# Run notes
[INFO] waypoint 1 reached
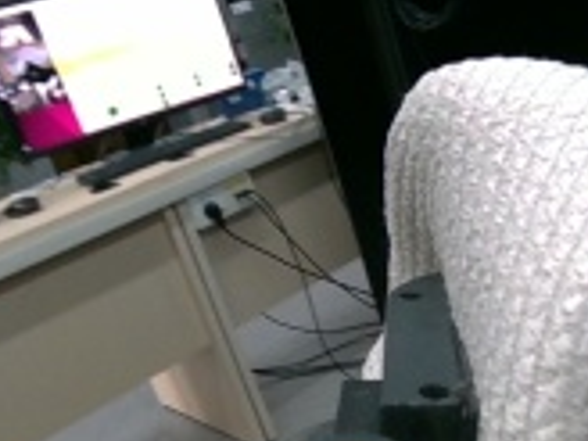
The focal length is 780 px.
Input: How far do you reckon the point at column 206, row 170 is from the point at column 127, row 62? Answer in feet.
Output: 1.5
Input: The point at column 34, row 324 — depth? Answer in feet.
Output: 5.5
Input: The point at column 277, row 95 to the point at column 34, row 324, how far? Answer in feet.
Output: 3.1
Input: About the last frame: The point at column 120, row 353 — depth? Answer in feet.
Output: 5.9
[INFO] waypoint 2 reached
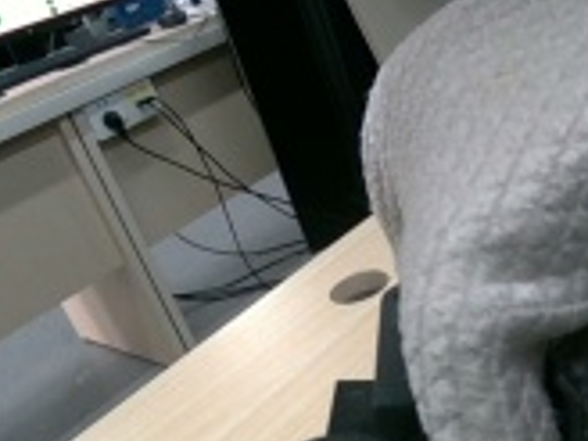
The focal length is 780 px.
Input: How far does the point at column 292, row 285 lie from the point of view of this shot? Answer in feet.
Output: 2.2
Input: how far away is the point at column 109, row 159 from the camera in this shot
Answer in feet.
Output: 5.9
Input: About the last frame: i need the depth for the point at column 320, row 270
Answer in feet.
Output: 2.2
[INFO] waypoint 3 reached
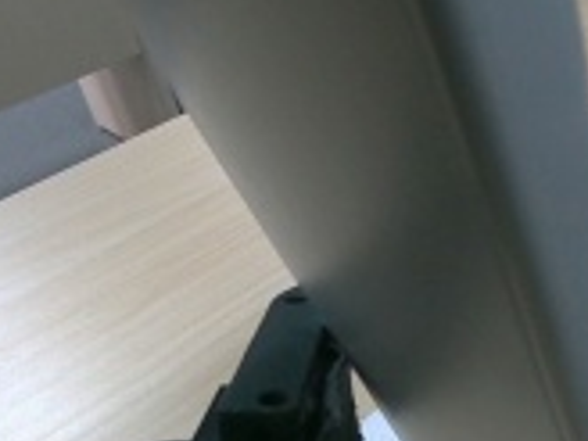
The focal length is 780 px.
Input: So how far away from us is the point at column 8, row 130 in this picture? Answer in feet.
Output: 8.2
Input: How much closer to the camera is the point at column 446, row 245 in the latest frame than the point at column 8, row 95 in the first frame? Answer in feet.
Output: 6.5
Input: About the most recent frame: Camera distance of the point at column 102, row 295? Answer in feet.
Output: 1.3
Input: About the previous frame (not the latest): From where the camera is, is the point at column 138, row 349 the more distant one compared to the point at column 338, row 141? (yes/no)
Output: yes
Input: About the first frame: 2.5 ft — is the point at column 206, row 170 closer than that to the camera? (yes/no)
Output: no
